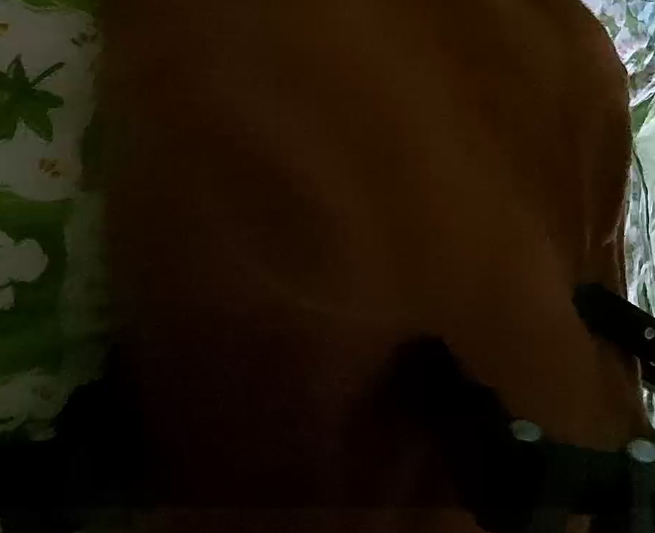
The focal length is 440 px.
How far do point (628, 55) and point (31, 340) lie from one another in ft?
1.491

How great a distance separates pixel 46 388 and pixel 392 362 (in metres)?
0.089

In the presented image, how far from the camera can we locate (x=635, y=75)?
1.061 ft

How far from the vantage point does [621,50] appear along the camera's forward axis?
0.957ft

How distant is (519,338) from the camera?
0.141 m

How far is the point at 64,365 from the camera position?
0.089 metres

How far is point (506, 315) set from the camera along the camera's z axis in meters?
0.141

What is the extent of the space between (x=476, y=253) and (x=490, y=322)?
23 millimetres

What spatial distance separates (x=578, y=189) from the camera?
16.1cm

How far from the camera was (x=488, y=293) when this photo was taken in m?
0.138

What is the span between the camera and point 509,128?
0.146m

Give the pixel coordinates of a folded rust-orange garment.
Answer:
(351, 118)

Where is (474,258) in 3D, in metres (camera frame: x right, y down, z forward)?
(0.047, -0.002, 0.136)

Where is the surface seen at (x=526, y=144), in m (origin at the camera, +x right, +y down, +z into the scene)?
(0.075, -0.044, 0.149)
